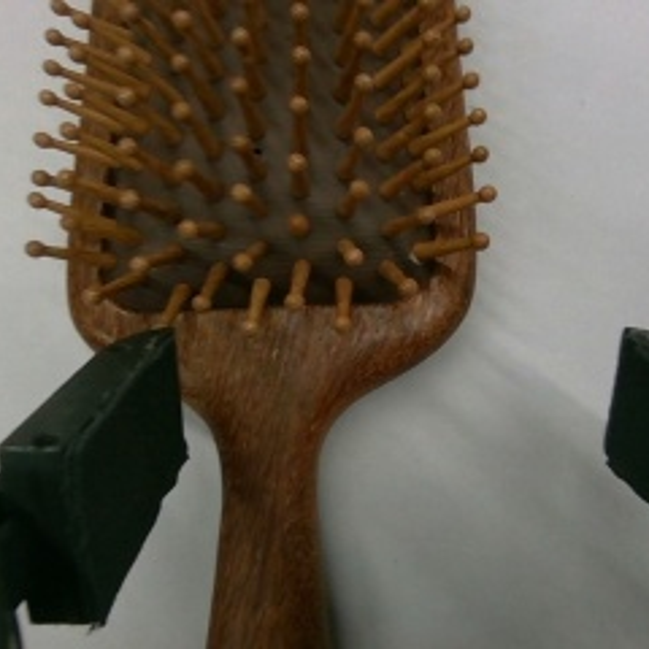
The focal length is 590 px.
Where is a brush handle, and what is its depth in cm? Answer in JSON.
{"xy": [269, 598], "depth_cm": 10.3}
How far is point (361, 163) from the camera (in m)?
0.10
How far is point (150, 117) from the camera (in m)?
0.10
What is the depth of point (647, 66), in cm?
14.3
